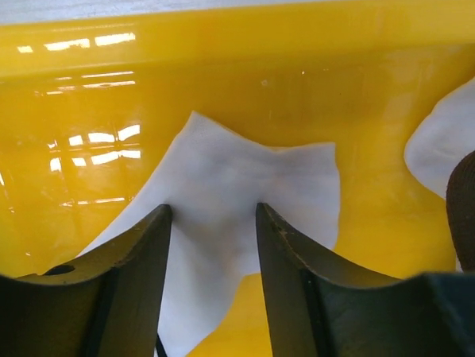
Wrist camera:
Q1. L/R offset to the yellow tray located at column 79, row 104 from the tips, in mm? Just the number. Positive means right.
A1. -56

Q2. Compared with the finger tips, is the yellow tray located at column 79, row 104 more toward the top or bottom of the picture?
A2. top

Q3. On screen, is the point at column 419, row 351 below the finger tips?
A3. yes

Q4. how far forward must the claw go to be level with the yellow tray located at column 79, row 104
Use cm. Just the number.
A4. 2.4

